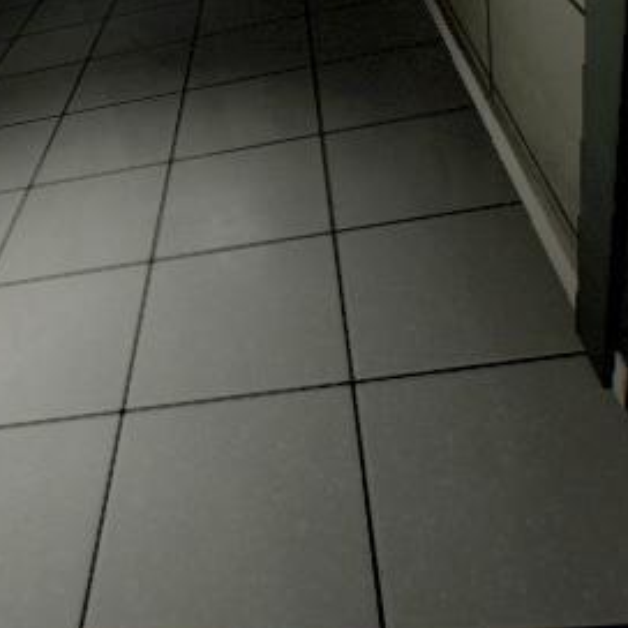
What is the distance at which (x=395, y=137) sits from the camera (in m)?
2.22

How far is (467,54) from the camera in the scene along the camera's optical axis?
7.55 feet

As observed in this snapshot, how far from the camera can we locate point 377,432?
4.93ft

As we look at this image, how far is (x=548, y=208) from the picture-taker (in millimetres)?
1724

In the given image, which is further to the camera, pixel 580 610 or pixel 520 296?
pixel 520 296

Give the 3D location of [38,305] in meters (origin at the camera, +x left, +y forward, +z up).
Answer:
(0.74, 1.93, 0.03)

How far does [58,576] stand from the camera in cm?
139

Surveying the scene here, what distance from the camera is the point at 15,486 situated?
5.06ft

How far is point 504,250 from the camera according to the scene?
5.90 ft

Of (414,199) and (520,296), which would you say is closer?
(520,296)

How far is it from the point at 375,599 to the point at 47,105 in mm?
2327

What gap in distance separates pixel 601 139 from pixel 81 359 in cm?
122

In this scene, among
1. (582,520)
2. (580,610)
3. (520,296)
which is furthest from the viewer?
(520,296)

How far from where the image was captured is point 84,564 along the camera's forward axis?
1401 millimetres

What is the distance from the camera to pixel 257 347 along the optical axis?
5.60ft

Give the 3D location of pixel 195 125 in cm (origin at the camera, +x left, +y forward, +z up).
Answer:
(42, 248, 67)

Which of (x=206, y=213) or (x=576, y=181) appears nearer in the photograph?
(x=576, y=181)

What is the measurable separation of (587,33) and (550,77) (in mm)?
380

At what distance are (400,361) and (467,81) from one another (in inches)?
44.4

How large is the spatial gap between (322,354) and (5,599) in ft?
2.50

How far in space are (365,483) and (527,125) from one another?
920 mm

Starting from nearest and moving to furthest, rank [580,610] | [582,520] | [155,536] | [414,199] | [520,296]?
1. [580,610]
2. [582,520]
3. [155,536]
4. [520,296]
5. [414,199]

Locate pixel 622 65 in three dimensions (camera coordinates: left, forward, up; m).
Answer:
(-0.42, 1.03, 0.35)
